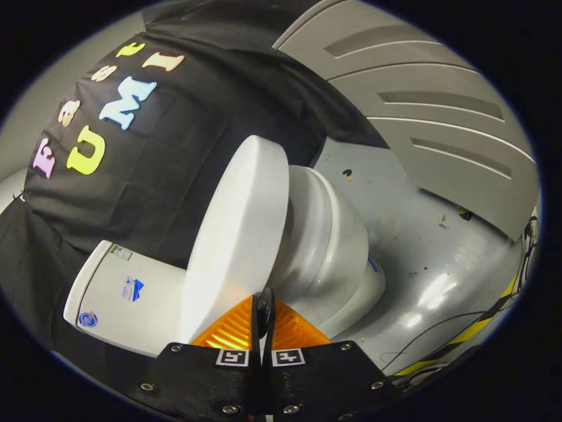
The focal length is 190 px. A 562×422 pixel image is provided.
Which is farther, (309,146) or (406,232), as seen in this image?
(309,146)

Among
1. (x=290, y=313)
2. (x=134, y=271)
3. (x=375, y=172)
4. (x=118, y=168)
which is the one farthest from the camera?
(x=118, y=168)

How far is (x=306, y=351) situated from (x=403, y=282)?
477 millimetres

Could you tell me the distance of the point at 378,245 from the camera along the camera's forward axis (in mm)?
510

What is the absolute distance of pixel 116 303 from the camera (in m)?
0.248

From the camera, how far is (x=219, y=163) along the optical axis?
0.904 m

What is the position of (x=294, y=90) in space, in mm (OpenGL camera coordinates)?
(89, 730, -823)

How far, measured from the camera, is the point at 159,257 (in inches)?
36.70

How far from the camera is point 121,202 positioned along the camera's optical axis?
784mm

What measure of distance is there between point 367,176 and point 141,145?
107.1 centimetres

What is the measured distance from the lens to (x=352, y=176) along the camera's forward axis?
0.726m

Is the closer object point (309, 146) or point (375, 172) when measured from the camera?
point (375, 172)

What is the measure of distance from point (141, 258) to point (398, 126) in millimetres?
699

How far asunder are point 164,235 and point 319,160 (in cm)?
95.3

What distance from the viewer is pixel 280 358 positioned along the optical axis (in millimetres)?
56

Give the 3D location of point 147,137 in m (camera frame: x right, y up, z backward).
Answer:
(-0.674, 0.450, -0.746)

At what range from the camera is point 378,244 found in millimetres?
513

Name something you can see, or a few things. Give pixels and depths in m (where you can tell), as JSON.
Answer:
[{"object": "bowl", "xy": [329, 246]}, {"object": "black cloth wall", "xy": [165, 164], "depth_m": 0.819}, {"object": "thin dark cable", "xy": [435, 326]}]
